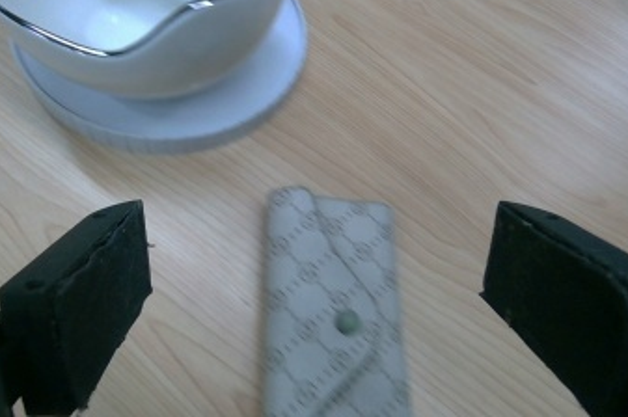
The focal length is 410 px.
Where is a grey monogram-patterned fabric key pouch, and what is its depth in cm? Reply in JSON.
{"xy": [336, 363], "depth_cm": 16.2}
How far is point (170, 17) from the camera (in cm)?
14.5
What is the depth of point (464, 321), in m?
0.205
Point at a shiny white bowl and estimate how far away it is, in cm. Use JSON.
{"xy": [79, 23], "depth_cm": 22.4}
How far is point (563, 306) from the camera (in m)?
0.072
